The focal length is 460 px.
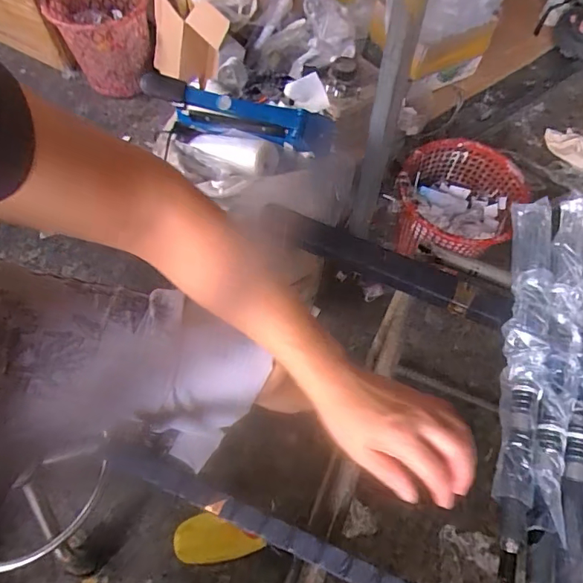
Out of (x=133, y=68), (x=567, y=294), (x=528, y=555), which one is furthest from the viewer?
(x=133, y=68)

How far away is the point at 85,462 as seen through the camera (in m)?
0.924

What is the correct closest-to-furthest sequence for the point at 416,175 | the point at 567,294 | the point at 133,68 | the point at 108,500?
1. the point at 567,294
2. the point at 108,500
3. the point at 416,175
4. the point at 133,68

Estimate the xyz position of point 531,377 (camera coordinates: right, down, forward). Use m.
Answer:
(0.264, 0.094, 0.496)

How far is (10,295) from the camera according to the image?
0.475m

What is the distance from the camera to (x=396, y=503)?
900 mm

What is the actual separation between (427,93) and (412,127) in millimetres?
149

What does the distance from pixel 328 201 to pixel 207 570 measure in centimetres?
72.0

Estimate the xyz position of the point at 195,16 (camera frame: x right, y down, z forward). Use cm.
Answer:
(-23.2, -66.4, 112.0)

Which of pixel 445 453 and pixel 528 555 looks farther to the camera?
pixel 528 555

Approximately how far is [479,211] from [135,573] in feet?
3.429

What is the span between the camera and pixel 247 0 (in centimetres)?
118.3

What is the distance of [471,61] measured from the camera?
48.30 inches

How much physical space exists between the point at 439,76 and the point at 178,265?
1155 mm

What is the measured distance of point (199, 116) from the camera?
0.859 m

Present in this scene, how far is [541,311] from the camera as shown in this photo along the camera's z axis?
0.528 m

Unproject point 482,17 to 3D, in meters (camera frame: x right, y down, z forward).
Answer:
(0.494, -0.706, 1.168)

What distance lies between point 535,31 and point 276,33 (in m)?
0.816

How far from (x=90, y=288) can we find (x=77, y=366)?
0.095m

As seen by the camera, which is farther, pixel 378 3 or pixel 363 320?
pixel 378 3

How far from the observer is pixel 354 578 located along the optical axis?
1.409 ft

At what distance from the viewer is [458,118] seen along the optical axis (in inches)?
53.85

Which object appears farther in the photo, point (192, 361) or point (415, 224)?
point (415, 224)
